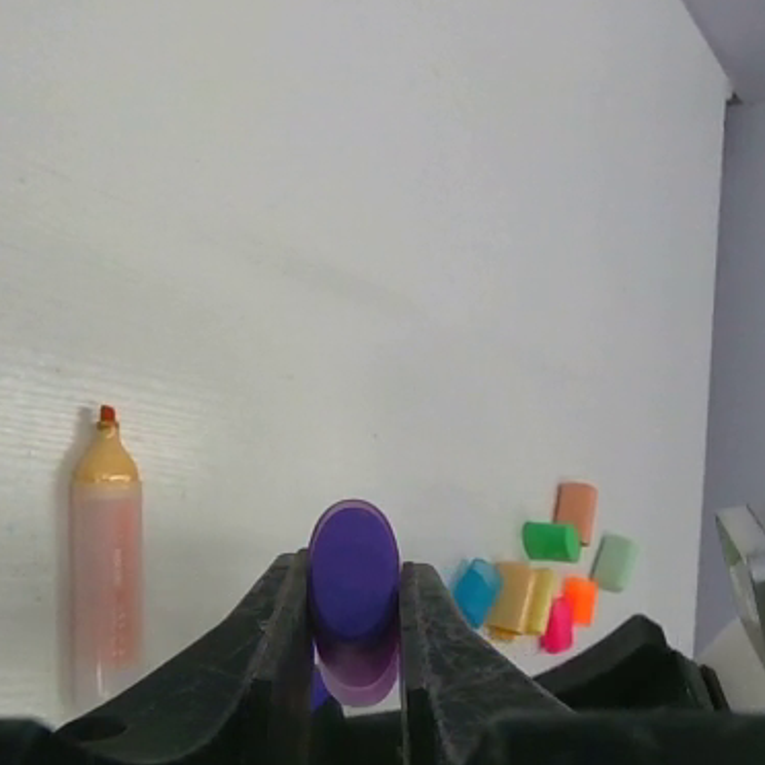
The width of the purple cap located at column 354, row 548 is 1.4 cm.
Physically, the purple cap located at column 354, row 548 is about 2.3 cm in length.
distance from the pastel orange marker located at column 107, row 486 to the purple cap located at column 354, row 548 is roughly 15.9 cm
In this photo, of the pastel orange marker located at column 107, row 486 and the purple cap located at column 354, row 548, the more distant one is the pastel orange marker.
